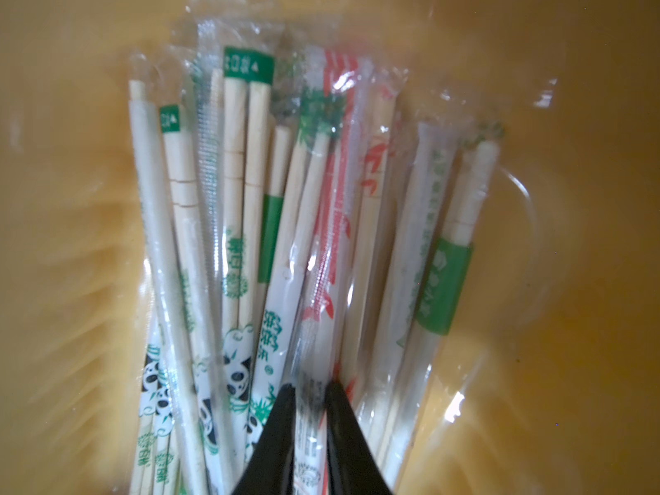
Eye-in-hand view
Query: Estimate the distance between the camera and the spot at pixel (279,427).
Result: 7.3 centimetres.
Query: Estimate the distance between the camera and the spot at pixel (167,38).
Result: 6.8 centimetres.
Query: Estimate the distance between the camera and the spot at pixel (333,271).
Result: 8.7 centimetres.
